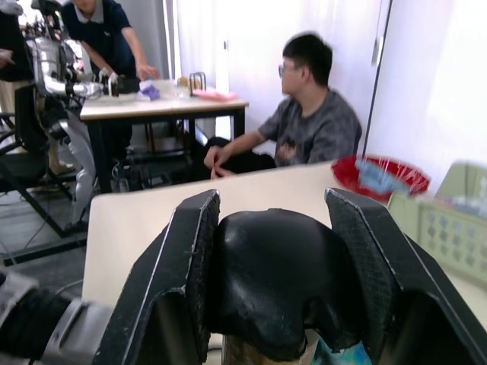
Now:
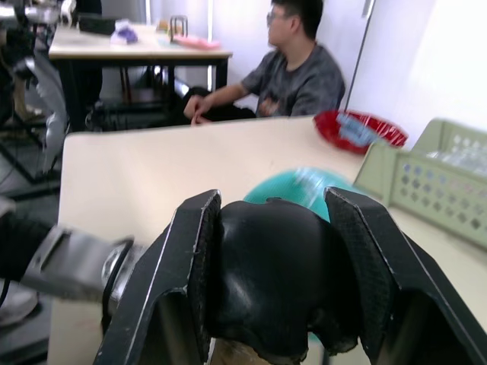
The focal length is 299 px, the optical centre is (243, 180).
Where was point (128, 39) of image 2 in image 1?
[151, 96]
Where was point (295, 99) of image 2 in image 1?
[312, 144]
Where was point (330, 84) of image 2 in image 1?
[346, 128]
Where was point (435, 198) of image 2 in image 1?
[467, 251]
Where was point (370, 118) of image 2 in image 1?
[390, 162]
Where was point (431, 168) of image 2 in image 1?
[458, 218]
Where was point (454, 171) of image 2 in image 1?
[484, 223]
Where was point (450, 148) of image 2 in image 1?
[478, 192]
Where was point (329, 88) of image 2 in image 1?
[345, 132]
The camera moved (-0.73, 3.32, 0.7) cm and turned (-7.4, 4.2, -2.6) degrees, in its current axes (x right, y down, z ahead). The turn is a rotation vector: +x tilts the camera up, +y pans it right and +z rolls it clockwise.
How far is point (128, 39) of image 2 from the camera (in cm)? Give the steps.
In image 1: (151, 96)
Lens distortion: small
With the camera's turn undone = (151, 96) rotated by (7.4, -4.2, 2.6) degrees = (126, 45)
Shift in y = 45 - 39 = 6 px, too small to triangulate
Depth ≈ 145.9 cm
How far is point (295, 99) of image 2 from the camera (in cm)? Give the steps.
In image 1: (312, 144)
Lens distortion: small
With the camera's turn undone = (312, 144) rotated by (7.4, -4.2, 2.6) degrees = (293, 108)
Shift in y = 108 - 99 = 9 px, too small to triangulate
Depth ≈ 112.8 cm
